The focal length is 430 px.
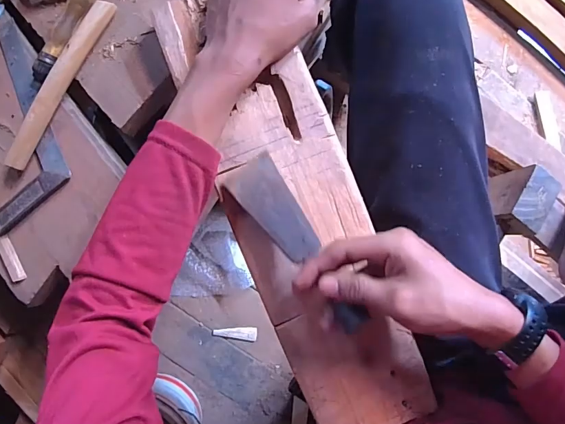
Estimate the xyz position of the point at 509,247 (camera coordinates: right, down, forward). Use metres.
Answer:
(0.568, 0.080, 0.950)

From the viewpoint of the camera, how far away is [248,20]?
0.33 m

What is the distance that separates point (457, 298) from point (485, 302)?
0.03 metres

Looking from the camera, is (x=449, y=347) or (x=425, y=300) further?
(x=449, y=347)

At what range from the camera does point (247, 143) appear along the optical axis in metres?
0.37

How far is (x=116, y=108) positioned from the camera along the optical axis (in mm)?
398

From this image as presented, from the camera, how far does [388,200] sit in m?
0.37

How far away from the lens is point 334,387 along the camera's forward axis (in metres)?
0.37

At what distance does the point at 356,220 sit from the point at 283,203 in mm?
70

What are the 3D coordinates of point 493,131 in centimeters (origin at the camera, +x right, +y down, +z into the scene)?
(52.8, -21.3, 96.4)

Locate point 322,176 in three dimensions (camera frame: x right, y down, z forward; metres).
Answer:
(0.035, -0.031, 0.373)

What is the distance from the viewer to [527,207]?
20.98 inches

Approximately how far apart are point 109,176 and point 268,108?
16.8 cm

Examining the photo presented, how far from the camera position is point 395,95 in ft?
1.16

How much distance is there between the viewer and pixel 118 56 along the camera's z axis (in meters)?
0.40

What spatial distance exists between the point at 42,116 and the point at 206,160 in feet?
0.67

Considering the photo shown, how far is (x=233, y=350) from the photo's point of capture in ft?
3.45

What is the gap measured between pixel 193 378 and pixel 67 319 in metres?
0.83

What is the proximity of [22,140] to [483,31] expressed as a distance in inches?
46.25
